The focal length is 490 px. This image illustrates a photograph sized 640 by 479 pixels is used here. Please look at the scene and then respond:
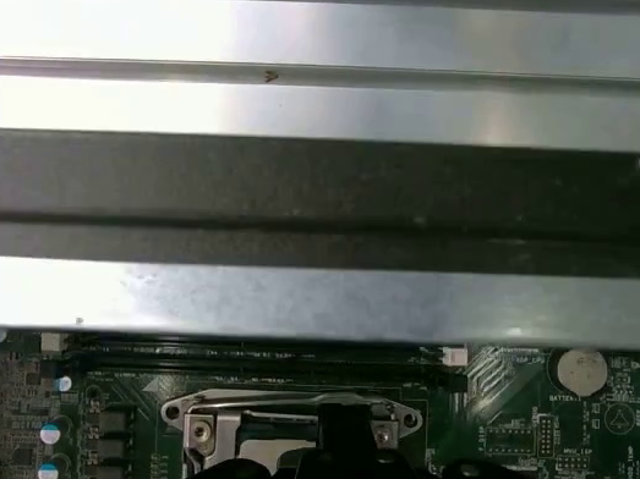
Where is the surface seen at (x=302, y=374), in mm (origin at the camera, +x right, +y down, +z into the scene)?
(-7, 53, 191)

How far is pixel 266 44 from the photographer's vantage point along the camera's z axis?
22.2 centimetres

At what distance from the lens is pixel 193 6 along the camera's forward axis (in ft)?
0.724

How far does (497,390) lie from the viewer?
194mm

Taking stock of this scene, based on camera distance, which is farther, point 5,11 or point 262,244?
point 5,11

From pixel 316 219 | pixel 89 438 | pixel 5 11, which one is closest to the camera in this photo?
pixel 316 219

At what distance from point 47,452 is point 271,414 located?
0.090 meters

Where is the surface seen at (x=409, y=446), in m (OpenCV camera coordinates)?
(0.035, 0.082, 0.192)

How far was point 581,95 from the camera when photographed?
225mm

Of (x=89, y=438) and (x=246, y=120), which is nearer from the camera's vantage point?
(x=89, y=438)

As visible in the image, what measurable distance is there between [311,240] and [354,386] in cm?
15.7

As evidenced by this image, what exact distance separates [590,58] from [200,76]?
18.1 cm

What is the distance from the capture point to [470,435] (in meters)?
0.193

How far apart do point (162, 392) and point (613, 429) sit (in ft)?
0.595

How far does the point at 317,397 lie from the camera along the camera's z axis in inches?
7.50

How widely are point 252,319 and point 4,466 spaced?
0.203m

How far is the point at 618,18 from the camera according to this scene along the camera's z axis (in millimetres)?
227

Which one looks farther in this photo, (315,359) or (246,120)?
(246,120)

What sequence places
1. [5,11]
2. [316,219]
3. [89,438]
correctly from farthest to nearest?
[5,11] > [89,438] > [316,219]

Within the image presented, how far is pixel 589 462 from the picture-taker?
0.636ft

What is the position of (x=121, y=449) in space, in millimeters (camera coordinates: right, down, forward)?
(-76, 81, 184)

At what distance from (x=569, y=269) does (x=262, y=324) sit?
0.097 feet

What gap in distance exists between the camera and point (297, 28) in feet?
0.730
